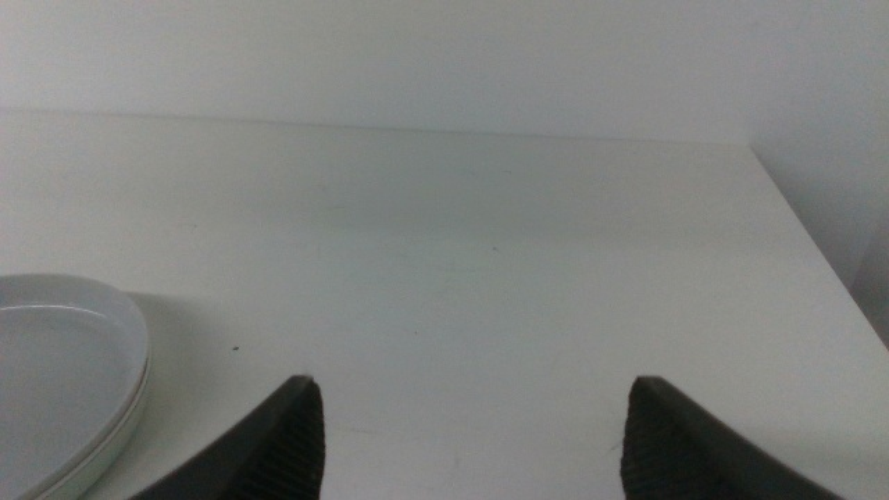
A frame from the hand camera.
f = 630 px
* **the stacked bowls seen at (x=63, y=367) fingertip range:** 30.5 centimetres
